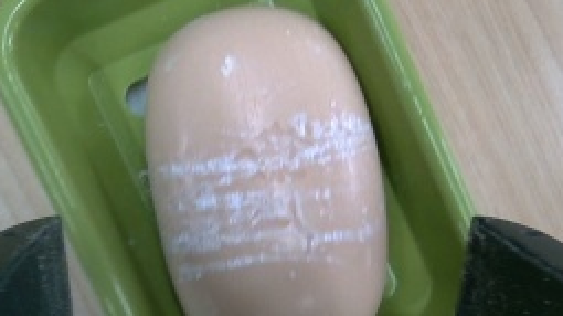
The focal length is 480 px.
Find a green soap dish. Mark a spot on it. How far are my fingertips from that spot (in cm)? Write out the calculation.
Where the fingertips would meet: pixel (275, 255), depth ≈ 11.2 cm
Green soap dish: pixel (87, 16), depth ≈ 12.3 cm
Forward = object depth - fingertip depth = 12.3 - 11.2 = 1.1 cm
Right of the fingertips ≈ -4.8 cm
Down from the fingertips ≈ -6.1 cm
Distance = √(forward² + right² + down²) = √(1.1² + (-4.8)² + (-6.1)²) = 7.8 cm
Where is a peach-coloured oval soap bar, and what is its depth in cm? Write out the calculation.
Position in the image: (266, 169)
Edges: (155, 210), (378, 165)
Size in the image = √((378 - 155)² + (210 - 165)²) = 227 px
True size ≈ 5.4 cm
Distance = focal length × true size / size in the image = 480 × 5.4 / 227 = 11.4 cm
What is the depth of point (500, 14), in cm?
15.2
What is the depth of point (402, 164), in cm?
12.7
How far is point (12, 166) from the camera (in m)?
0.142
